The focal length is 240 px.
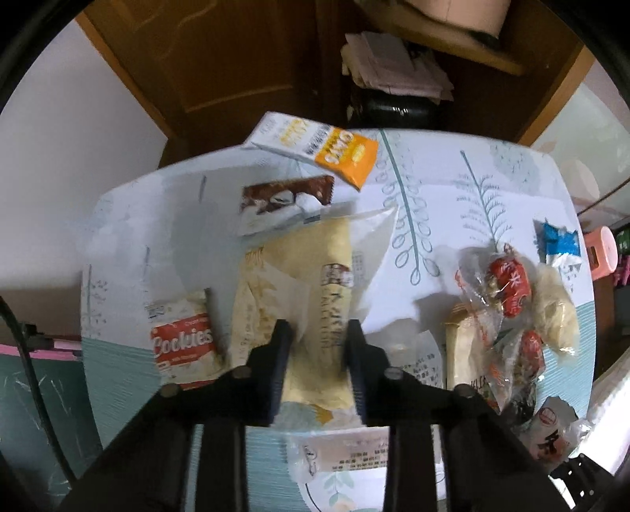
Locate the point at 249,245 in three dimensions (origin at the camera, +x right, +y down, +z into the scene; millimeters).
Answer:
(-50, -17, 186)

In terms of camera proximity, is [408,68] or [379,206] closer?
[379,206]

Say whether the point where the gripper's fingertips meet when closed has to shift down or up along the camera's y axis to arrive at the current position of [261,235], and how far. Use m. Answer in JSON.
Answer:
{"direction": "up", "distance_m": 0.060}

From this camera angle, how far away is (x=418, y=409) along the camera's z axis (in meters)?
0.06

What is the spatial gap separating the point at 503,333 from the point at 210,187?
27.1 centimetres

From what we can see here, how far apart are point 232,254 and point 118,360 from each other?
173mm

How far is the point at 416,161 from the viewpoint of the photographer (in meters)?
0.19

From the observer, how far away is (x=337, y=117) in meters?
0.96

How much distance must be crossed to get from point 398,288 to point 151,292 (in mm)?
211

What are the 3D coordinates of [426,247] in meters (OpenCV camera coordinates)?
(0.088, -0.015, 0.173)

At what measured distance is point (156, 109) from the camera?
802mm

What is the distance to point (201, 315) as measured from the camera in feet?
0.56

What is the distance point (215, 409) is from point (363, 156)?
195 millimetres

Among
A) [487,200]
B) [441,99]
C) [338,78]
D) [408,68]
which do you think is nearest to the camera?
[487,200]

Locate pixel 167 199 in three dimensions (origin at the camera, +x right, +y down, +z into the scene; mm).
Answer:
(-148, -68, 207)

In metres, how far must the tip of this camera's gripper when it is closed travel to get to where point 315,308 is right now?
0.02

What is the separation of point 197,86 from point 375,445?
1.24 meters

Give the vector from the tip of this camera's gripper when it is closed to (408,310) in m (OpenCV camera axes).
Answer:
(0.069, -0.003, 0.034)

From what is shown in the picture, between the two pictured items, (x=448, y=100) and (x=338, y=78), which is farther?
(x=338, y=78)

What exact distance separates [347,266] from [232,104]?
1156 millimetres

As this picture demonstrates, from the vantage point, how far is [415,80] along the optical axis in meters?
0.45

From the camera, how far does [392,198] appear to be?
7.27 inches

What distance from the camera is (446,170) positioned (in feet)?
0.61

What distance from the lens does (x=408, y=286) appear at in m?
0.17

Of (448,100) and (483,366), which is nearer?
(483,366)

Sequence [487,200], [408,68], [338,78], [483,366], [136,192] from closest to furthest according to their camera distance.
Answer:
[483,366]
[487,200]
[136,192]
[408,68]
[338,78]

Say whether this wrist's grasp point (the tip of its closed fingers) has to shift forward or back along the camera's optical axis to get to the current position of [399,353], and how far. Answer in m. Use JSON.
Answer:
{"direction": "forward", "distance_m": 0.028}
